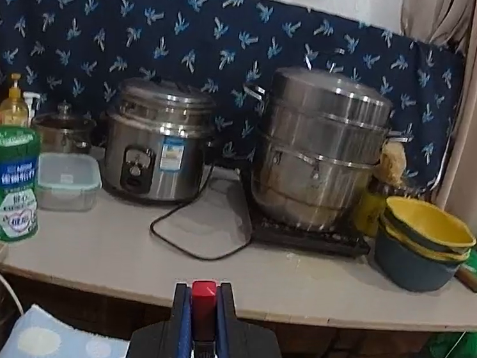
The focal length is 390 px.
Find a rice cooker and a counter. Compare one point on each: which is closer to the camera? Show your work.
Rice cooker: pixel (161, 140), depth ~ 83.0 cm
Counter: pixel (138, 262), depth ~ 68.7 cm
Depths: 68.7 < 83.0
Closer: counter
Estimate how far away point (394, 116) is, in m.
1.06
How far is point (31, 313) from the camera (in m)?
0.54
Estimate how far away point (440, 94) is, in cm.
100.0
